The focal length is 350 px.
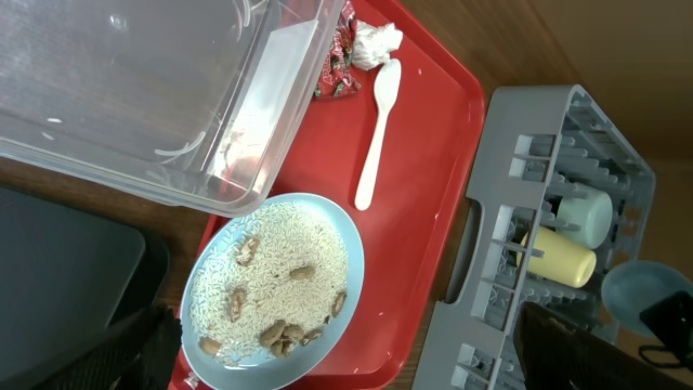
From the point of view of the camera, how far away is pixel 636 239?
720 mm

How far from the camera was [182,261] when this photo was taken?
0.279m

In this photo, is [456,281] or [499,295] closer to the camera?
[499,295]

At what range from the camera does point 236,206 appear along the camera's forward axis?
7.61 inches

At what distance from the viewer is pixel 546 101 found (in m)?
0.442

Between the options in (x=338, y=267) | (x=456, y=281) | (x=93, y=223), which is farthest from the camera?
(x=456, y=281)

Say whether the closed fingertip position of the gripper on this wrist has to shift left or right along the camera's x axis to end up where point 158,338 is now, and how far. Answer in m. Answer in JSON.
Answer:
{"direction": "left", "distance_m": 0.045}

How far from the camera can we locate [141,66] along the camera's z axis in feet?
0.790

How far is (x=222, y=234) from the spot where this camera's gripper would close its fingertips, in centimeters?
20.6

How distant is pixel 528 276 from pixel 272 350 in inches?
16.77

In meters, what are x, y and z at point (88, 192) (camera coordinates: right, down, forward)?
(-0.175, -0.003, 0.236)

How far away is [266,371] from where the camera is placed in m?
0.329

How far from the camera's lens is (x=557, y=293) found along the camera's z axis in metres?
0.576

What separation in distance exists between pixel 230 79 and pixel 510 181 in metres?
0.358

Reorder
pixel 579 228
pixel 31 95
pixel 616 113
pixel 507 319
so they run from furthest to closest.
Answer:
pixel 616 113 > pixel 579 228 > pixel 507 319 > pixel 31 95

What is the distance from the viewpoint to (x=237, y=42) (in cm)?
27.6

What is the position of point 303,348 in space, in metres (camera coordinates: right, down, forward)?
(-0.043, 0.154, 0.354)

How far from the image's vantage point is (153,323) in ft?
0.276

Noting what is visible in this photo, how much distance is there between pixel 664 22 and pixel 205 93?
61.4cm

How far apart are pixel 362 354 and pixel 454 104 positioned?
1.079 ft

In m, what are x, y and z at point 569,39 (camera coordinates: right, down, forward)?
(0.370, -0.260, 0.578)

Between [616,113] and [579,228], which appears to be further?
[616,113]

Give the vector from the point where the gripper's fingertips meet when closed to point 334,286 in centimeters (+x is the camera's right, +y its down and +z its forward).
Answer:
(-1.2, 6.0, 27.1)

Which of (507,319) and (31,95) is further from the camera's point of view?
(507,319)

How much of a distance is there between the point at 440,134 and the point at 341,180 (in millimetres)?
158

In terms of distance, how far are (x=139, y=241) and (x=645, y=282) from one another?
665 mm

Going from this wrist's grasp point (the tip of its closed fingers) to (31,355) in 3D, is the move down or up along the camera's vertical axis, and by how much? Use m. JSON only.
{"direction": "down", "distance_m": 0.071}
